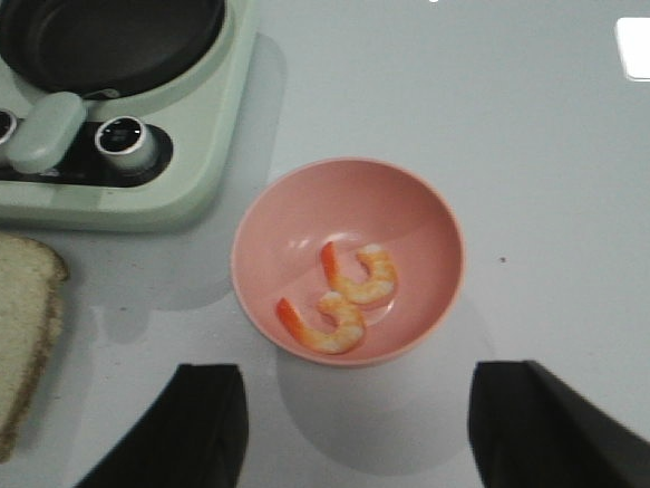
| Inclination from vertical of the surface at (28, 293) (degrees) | 83 deg |
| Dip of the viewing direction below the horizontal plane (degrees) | 59 deg |
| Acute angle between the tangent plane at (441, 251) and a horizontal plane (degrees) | 63 deg |
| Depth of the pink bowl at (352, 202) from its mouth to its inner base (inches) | 1.9 inches |
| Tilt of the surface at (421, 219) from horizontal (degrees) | 63 deg |
